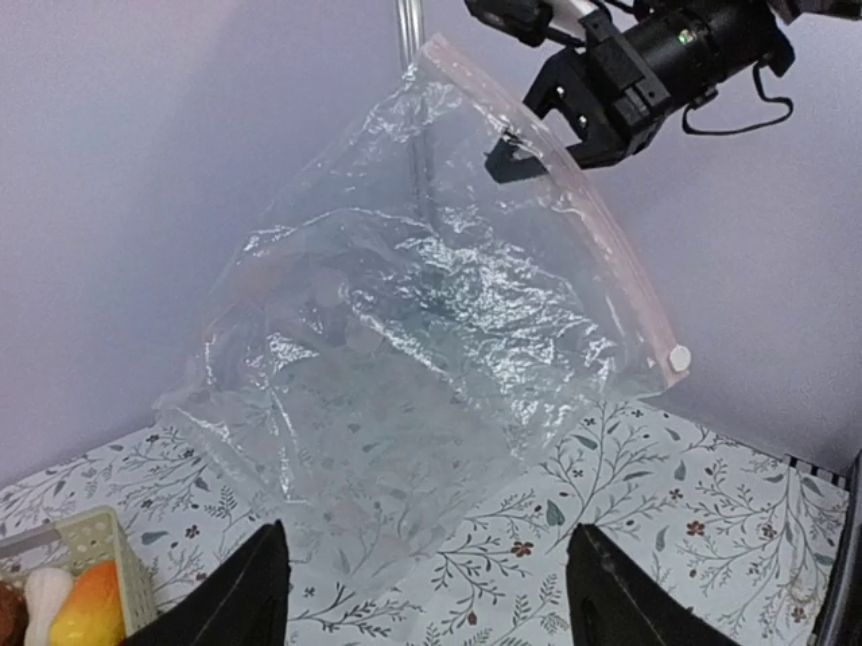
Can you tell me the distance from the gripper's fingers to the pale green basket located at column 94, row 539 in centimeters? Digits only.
38

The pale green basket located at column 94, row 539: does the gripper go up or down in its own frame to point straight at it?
down

